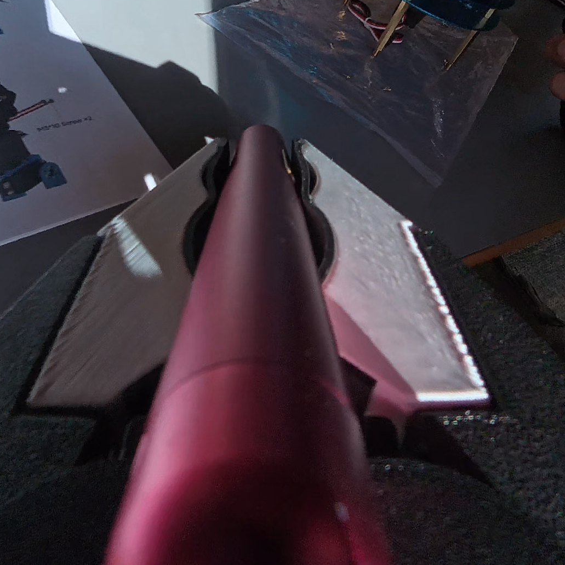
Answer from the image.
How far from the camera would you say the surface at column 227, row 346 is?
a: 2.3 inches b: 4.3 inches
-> a
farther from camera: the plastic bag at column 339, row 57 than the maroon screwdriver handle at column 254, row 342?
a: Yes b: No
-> a
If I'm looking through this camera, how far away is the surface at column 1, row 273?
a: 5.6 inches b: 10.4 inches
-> a
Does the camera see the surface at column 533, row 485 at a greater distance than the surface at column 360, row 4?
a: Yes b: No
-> b
